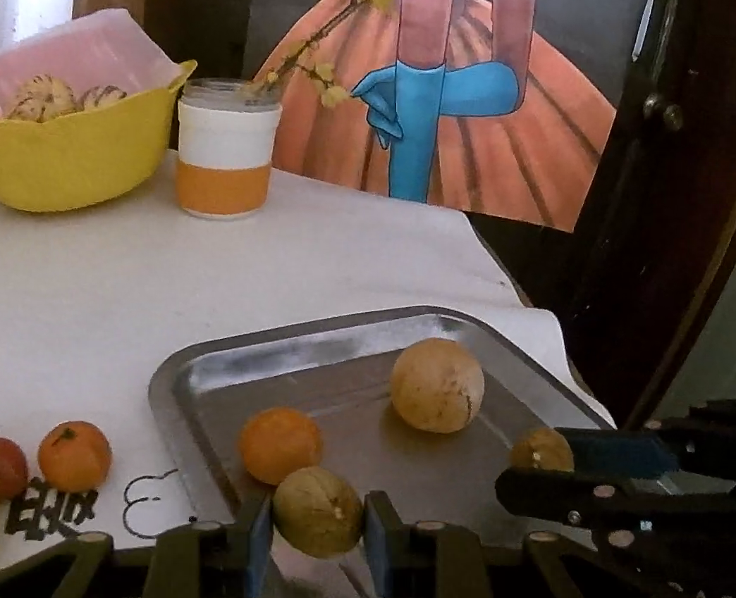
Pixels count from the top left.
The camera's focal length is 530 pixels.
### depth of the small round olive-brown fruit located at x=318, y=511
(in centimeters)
~13.5 cm

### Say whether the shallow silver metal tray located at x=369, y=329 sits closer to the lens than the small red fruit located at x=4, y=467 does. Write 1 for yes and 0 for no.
0

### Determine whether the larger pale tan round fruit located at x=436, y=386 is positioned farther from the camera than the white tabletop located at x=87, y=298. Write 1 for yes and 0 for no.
0

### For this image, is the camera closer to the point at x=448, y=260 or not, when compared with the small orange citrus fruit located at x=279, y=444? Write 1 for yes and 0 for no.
0

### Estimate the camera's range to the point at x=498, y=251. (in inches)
~35.4 in

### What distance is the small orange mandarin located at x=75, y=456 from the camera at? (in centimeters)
~16.3 cm

